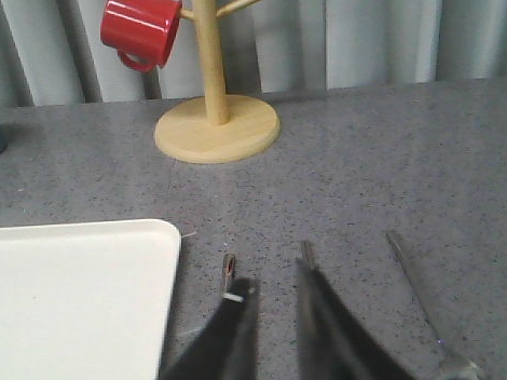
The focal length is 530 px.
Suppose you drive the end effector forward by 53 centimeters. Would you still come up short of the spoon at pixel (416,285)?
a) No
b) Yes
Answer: a) No
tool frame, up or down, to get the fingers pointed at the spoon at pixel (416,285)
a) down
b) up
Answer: a) down
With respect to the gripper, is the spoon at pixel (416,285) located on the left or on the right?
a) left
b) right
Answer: b) right
